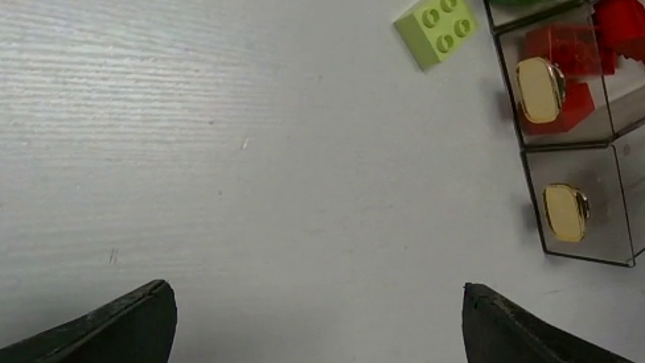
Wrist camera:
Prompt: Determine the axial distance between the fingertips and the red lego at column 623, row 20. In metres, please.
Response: 0.243

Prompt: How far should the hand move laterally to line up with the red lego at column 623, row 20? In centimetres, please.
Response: 19.3 right

